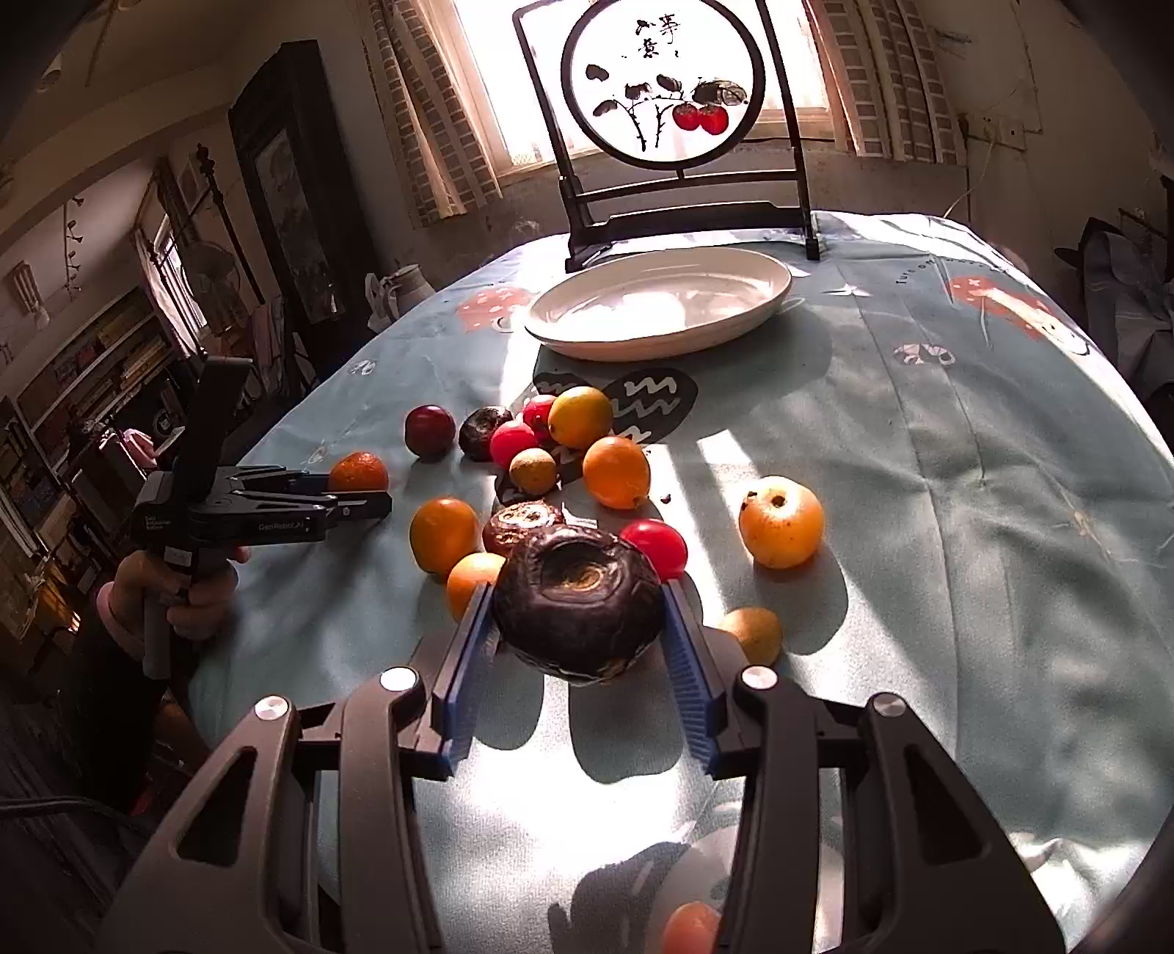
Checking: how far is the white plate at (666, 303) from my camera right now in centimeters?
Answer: 42.2
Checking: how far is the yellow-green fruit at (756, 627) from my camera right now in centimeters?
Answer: 14.4
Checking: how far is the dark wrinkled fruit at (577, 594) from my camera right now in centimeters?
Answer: 10.5
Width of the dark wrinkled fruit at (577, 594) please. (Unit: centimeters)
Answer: 4.2
